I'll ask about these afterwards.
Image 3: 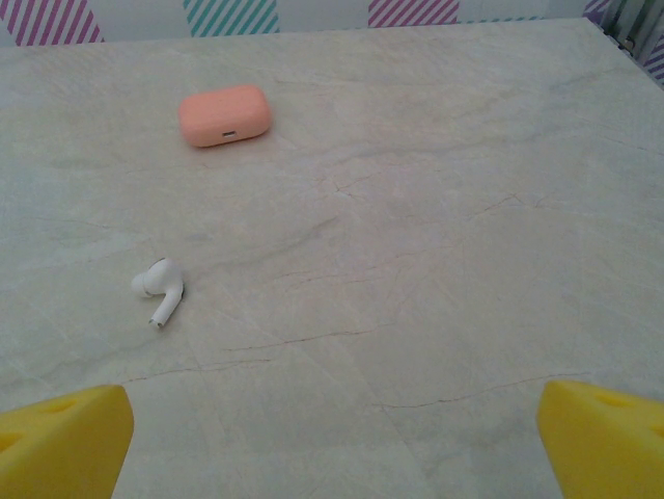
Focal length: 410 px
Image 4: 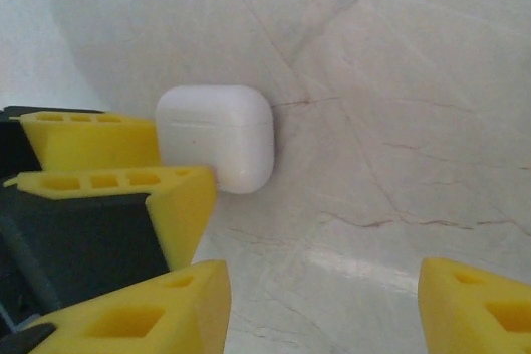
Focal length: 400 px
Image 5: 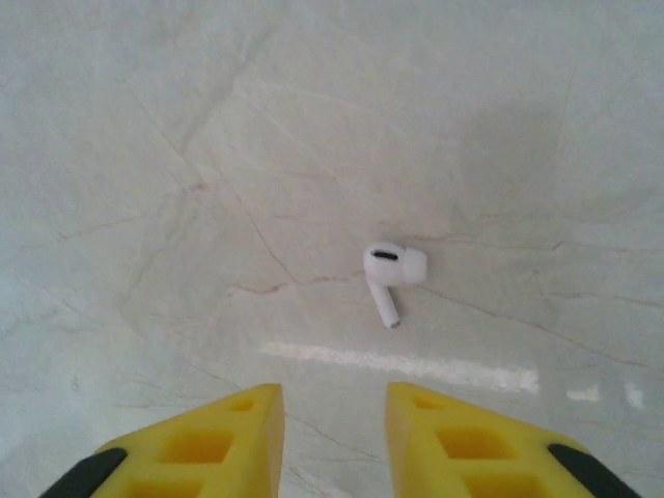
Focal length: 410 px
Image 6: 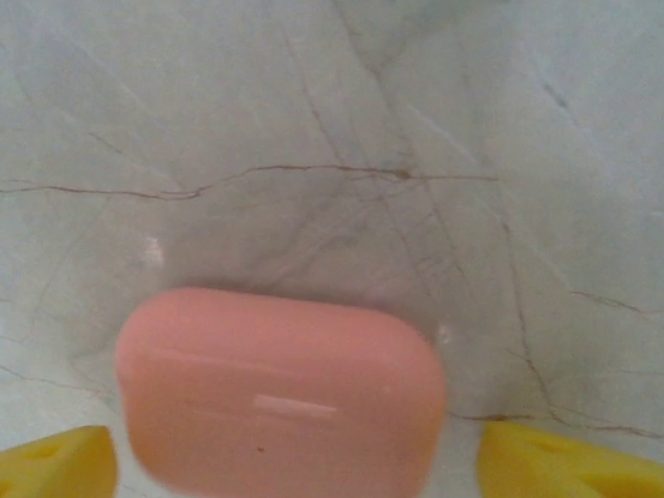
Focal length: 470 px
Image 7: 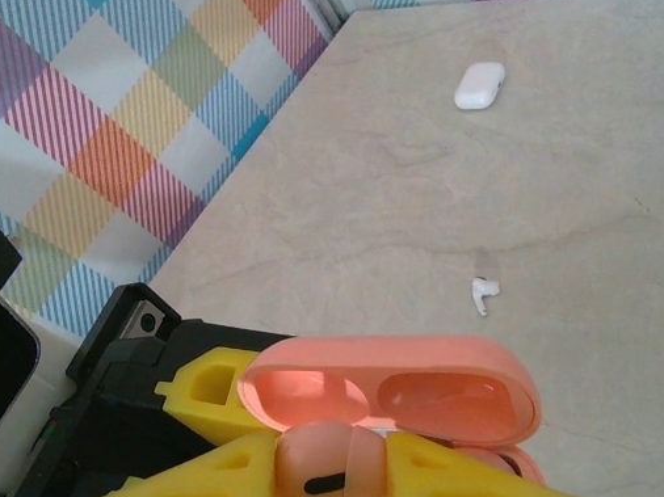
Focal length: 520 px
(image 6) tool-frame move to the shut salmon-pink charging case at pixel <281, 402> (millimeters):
2 to the left, then 19 up, then 8 back
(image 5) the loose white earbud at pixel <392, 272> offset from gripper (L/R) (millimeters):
21 to the right
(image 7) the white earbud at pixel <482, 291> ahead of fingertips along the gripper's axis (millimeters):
307
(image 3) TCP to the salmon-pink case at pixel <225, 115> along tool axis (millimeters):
203
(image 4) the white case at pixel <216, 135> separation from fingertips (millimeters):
85
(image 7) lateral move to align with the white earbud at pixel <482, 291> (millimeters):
129 to the right
